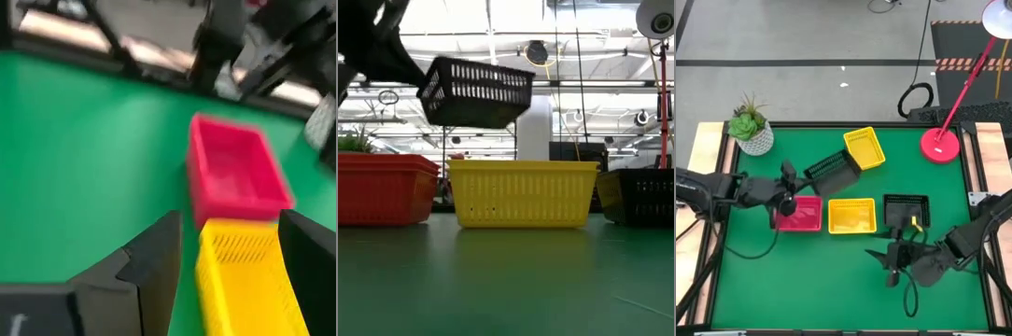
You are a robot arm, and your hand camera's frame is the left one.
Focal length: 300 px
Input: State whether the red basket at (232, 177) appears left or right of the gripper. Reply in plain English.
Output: Right.
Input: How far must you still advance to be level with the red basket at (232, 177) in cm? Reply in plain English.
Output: 31.8cm in the pointing direction.
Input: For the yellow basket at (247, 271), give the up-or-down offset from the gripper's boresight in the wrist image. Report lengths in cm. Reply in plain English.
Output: Looks like 17.0cm down.
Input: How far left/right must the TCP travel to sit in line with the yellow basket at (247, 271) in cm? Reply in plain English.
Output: Close to 4.0cm to the right.
